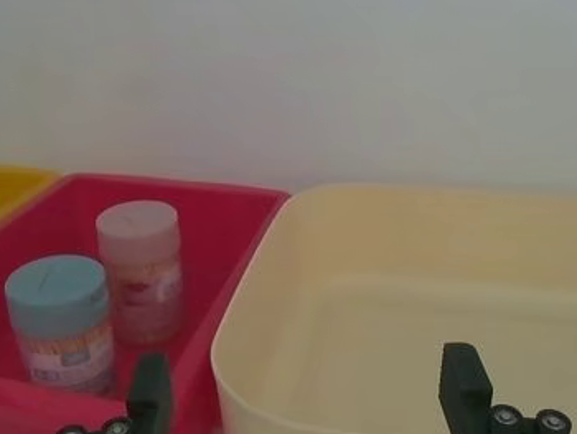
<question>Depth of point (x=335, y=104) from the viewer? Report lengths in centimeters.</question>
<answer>Around 49.7 cm.</answer>
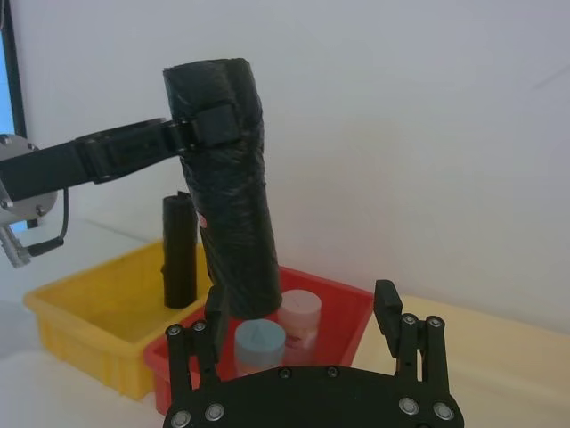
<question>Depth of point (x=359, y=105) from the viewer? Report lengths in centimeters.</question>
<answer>Around 47.1 cm.</answer>
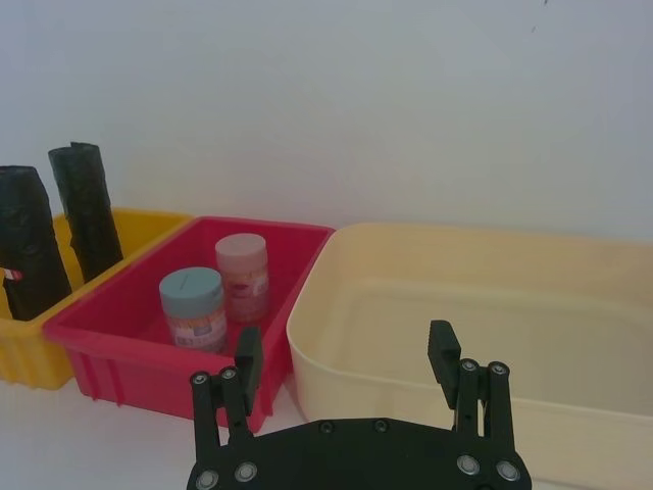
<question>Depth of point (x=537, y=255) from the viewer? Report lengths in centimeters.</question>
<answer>Around 42.8 cm.</answer>
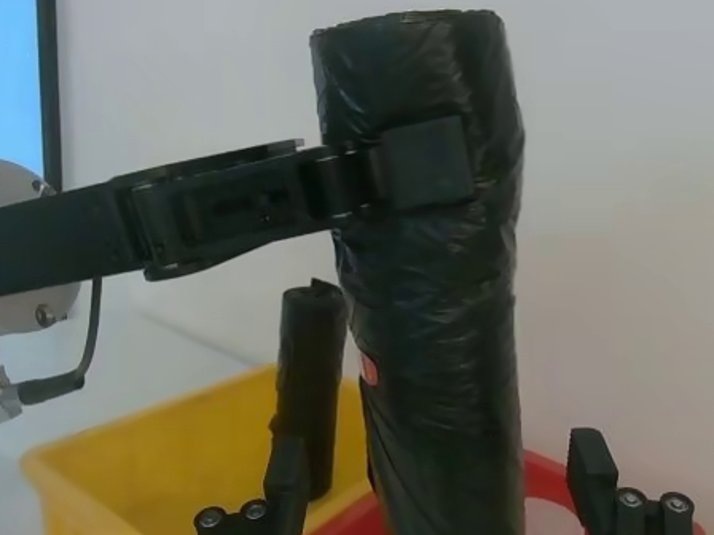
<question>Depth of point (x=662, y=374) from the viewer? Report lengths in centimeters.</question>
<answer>Around 43.2 cm.</answer>
